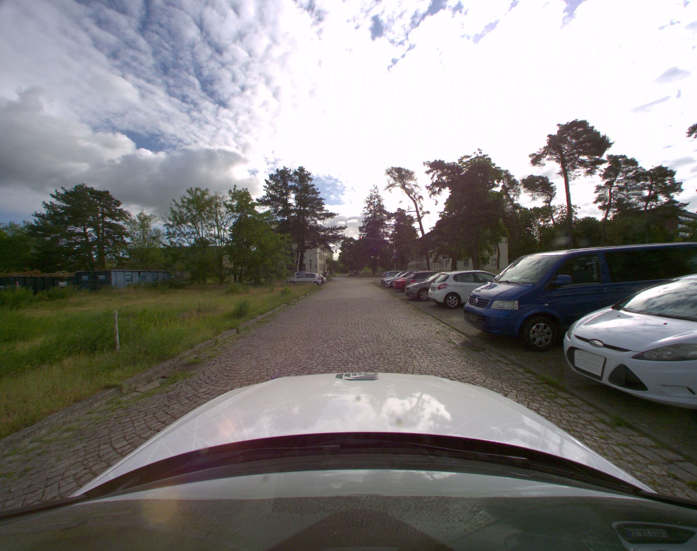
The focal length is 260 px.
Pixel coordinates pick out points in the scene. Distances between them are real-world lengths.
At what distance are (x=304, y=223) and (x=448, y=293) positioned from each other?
41432 millimetres

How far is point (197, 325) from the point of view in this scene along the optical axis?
268 inches

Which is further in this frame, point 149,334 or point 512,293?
point 149,334

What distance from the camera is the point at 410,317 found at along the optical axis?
28.1 ft

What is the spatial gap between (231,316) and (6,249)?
73.1 metres

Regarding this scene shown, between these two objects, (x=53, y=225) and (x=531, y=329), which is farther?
(x=53, y=225)

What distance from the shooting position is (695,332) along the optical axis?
2.71 metres

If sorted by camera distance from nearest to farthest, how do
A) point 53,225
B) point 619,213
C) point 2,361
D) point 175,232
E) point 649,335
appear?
point 649,335, point 2,361, point 175,232, point 53,225, point 619,213

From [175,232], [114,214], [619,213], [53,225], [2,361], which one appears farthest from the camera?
[114,214]

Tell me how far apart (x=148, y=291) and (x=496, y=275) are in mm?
23535

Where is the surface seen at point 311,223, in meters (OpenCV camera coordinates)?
(-9.06, -10.72, 55.99)

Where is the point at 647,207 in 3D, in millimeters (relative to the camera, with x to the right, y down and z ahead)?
(47414, -10635, 41979)

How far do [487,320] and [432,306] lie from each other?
6014 millimetres

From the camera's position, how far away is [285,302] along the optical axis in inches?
517

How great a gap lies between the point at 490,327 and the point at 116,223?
62.7 m

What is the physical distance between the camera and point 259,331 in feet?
23.3

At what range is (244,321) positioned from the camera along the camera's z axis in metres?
8.23

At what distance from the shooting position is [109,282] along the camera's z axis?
1939cm

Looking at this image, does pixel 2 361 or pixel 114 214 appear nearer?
pixel 2 361

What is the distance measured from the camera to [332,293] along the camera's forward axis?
727 inches

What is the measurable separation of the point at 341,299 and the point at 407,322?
24.0 feet

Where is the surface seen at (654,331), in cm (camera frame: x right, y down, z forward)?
(340, 64, 295)

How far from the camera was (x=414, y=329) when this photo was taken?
680 centimetres
